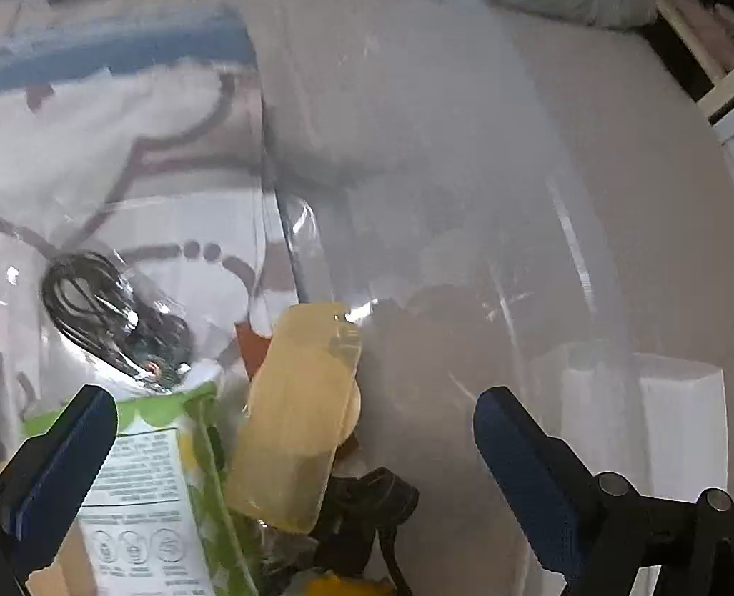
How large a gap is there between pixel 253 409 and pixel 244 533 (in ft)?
0.238

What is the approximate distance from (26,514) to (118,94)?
0.319 m

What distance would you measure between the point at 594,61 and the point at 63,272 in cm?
73.2

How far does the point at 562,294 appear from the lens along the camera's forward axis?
0.120 metres

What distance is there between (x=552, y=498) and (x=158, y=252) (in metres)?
0.275

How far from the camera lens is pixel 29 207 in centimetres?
25.0

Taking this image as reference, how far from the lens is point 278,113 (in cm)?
33.6

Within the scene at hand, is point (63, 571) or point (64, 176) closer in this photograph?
point (63, 571)

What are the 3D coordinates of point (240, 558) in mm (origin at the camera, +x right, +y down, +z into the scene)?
(-57, 131, 186)

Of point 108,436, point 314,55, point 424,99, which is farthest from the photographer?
point 314,55

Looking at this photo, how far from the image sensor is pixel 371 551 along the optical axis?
0.217 m

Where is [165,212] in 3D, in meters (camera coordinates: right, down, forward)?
(-0.140, -0.059, 0.283)

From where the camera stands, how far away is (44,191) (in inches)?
9.97

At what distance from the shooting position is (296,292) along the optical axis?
297mm

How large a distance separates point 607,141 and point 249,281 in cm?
48.4

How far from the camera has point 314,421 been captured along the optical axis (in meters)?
0.246

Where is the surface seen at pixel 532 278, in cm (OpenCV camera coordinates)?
(5.2, -0.5, 13.2)

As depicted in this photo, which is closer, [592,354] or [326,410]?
[592,354]

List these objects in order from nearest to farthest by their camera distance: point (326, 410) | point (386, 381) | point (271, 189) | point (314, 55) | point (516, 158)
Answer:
point (516, 158) → point (326, 410) → point (386, 381) → point (271, 189) → point (314, 55)

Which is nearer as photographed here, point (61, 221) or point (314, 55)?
point (61, 221)

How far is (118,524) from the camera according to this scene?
6.61 inches

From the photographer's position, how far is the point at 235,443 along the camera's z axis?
0.796 feet

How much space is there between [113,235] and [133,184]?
0.042m
